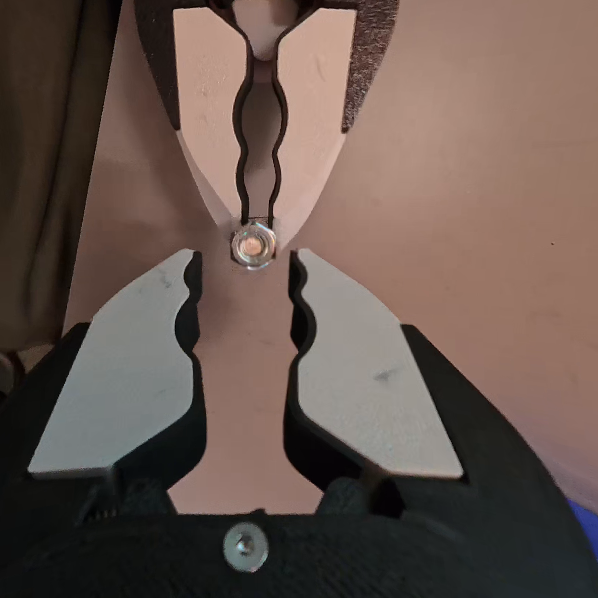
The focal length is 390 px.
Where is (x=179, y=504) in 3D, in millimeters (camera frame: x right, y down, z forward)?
(-111, 182, 341)

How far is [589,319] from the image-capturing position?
0.320 m

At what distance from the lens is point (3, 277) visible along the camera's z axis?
245 millimetres

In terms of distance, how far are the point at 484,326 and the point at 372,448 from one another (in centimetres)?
27.2

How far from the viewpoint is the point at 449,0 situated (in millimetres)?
240

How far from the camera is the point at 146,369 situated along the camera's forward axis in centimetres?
7.8

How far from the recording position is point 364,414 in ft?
0.250

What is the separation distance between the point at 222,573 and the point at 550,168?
31.4cm

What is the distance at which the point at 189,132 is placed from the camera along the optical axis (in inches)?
5.60

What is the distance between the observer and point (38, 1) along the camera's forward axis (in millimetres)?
196

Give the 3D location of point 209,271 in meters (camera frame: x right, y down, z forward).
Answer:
(-0.070, -0.021, 0.278)

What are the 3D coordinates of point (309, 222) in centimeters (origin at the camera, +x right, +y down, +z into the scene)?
(0.4, -5.5, 27.5)

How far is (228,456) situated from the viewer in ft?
1.083

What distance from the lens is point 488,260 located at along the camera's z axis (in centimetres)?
29.7
